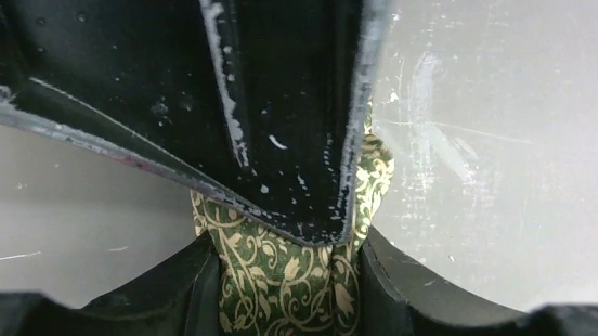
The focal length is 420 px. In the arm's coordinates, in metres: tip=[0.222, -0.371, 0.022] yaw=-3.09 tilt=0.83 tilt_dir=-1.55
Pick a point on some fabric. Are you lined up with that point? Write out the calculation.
Fabric: pixel (290, 294)
Where the gripper would land if it went straight down: (292, 217)
Offset right in the image ≈ -0.002 m
Offset up in the image ≈ -0.012 m
Image right, in the arm's axes = (cos(yaw), sin(yaw)) = (cos(-3.09), sin(-3.09)) = (-0.999, -0.052)
Image up, in the arm's axes = (-sin(yaw), cos(yaw)) = (0.052, -0.999)
Move = offset right * image right + offset up * image up = -0.002 * (-0.999, -0.052) + (-0.012) * (0.052, -0.999) = (0.001, 0.012) m
Target = tip + move = (0.222, -0.371) + (0.001, 0.012) = (0.223, -0.359) m
Distance to move = sqrt(0.001^2 + 0.012^2) = 0.012 m
Lined up (within 0.02 m)? 0.012 < 0.02, so yes
